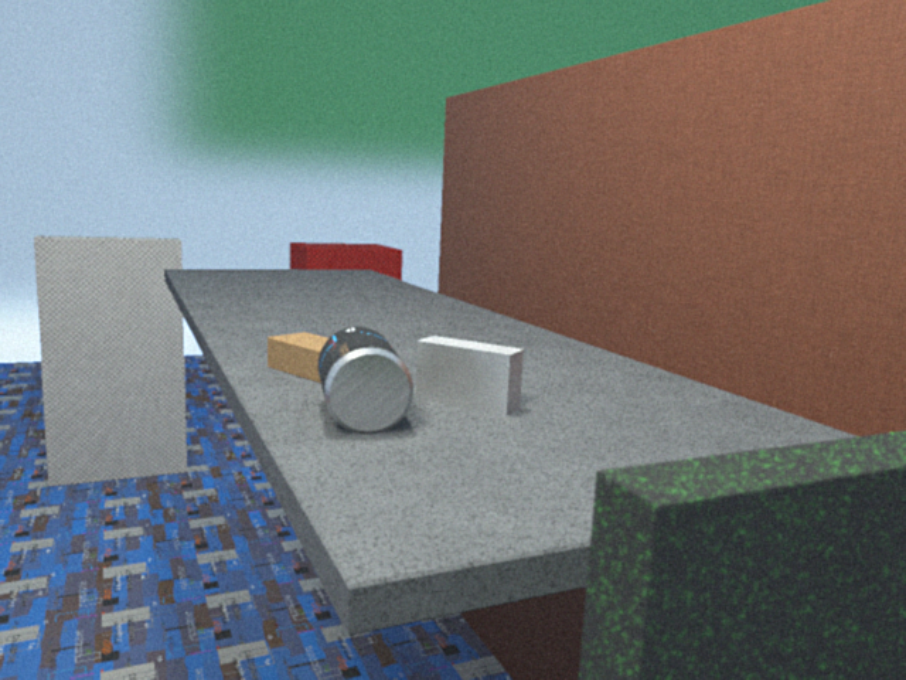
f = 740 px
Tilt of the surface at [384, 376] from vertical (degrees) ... 0
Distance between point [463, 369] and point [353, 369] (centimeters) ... 13.9
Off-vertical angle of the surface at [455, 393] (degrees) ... 0
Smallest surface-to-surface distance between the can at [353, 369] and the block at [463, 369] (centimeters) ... 2.4
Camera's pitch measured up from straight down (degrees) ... 79
